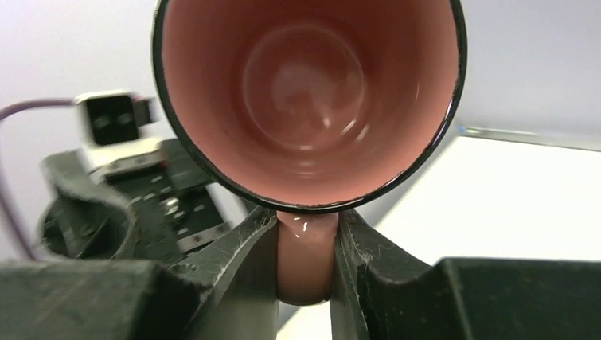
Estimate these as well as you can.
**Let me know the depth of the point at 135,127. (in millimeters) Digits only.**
301

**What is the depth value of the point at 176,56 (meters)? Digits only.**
0.102

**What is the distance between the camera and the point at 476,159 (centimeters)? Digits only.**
81.7

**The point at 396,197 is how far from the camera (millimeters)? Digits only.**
902

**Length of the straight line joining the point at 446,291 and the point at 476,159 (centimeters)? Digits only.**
88.6

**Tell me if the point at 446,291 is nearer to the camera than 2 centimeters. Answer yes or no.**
No.

